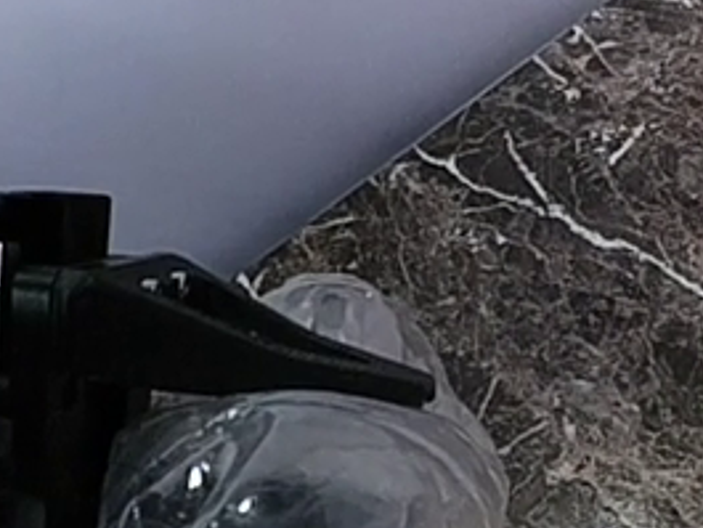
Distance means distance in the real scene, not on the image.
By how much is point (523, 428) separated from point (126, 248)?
332 mm

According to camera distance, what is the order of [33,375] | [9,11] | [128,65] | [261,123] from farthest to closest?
1. [261,123]
2. [128,65]
3. [9,11]
4. [33,375]

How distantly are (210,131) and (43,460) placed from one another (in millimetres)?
497

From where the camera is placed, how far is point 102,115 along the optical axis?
0.60 meters

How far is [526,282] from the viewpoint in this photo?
1.807 feet

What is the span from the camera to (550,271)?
1.797ft

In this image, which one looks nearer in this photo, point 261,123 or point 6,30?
point 6,30

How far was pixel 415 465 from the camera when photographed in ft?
0.47

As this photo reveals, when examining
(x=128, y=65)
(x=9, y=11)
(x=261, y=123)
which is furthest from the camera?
(x=261, y=123)

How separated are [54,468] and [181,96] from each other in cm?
48.3

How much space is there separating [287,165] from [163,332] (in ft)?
1.74

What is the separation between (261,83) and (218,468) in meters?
0.53

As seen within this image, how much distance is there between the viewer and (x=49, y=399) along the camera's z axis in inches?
6.65

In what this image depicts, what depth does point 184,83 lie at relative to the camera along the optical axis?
0.62 metres

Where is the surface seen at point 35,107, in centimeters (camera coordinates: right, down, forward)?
(-20.9, -10.6, 57.5)

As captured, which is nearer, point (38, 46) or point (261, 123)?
point (38, 46)

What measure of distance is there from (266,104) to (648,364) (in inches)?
13.09

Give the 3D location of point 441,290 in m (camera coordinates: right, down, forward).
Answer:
(0.057, 0.017, 0.575)

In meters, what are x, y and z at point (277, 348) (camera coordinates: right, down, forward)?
(-0.014, 0.016, 0.168)

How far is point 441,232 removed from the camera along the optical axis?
1.989 feet

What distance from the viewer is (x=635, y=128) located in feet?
1.94

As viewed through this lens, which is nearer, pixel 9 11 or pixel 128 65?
pixel 9 11

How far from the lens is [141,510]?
0.15 metres
